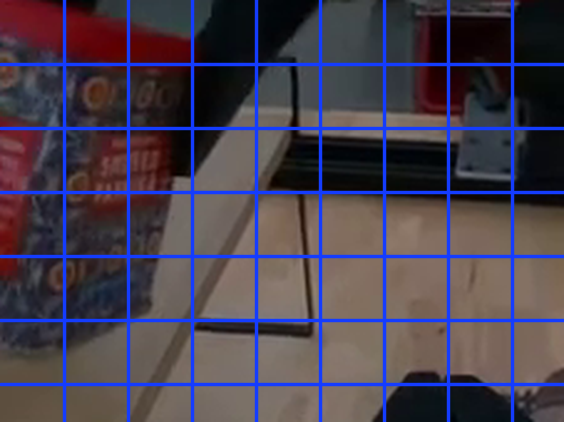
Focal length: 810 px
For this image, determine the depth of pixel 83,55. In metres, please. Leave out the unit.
0.191

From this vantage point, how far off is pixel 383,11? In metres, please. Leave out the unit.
3.953

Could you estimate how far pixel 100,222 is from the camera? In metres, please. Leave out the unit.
0.215

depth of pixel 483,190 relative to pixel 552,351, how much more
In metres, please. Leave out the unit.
0.193

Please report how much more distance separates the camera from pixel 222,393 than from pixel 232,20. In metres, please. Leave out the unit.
0.247

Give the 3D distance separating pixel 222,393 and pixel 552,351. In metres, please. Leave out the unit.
0.200

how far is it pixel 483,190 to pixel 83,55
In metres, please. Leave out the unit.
0.515

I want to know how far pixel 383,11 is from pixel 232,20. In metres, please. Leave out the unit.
3.870

